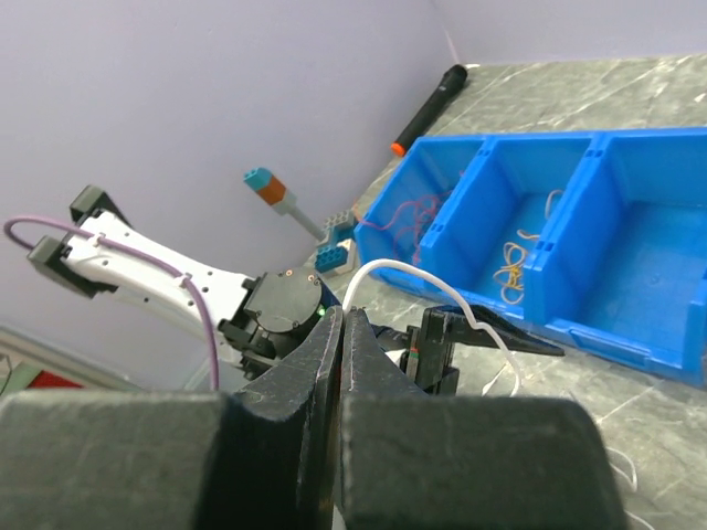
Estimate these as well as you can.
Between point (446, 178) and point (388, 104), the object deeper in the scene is point (388, 104).
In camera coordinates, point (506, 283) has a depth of 60 cm.
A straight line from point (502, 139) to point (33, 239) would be 71 cm long.
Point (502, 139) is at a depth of 61 cm.
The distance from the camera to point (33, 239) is 65 cm.
